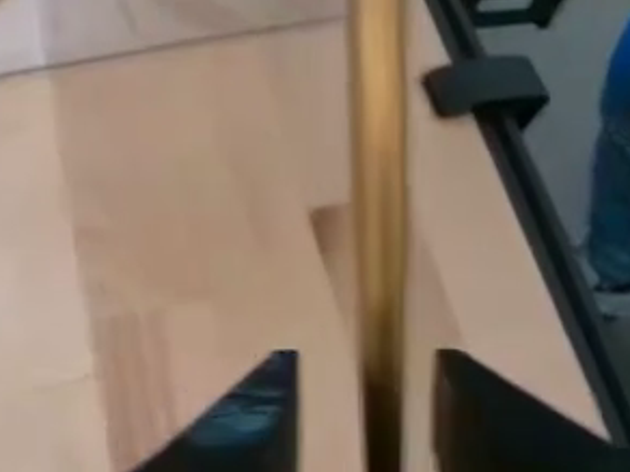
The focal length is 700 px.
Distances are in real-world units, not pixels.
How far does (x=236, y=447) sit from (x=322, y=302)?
0.20 metres

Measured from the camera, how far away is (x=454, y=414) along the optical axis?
9.4cm

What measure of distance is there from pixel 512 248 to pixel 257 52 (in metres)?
0.15

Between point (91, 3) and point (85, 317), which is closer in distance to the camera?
point (85, 317)

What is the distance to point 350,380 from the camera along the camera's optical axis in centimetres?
26.0

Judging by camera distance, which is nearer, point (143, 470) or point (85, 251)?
point (143, 470)

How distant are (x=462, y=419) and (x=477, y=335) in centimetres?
19.4

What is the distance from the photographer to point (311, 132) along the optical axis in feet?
1.02

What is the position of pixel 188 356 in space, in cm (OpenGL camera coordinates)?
(-4.6, -4.4, -25.4)

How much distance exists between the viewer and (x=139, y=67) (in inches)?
12.29

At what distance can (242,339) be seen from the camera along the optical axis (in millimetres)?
261

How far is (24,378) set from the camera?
240 mm

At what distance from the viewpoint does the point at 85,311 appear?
0.26 m

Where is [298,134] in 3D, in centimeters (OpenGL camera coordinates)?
(-0.7, 4.4, -31.0)

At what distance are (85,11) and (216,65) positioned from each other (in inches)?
2.56

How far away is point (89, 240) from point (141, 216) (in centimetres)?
2.2

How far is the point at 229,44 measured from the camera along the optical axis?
0.33 metres

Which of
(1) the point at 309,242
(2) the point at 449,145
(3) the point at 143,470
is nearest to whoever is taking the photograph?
(3) the point at 143,470

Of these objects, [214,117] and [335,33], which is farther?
[335,33]

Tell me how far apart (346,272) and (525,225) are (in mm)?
86

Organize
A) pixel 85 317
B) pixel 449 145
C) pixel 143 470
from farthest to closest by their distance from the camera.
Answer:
pixel 449 145 → pixel 85 317 → pixel 143 470

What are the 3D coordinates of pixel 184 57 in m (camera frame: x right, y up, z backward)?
(-0.059, 0.081, -0.319)

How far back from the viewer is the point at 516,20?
23.84 inches
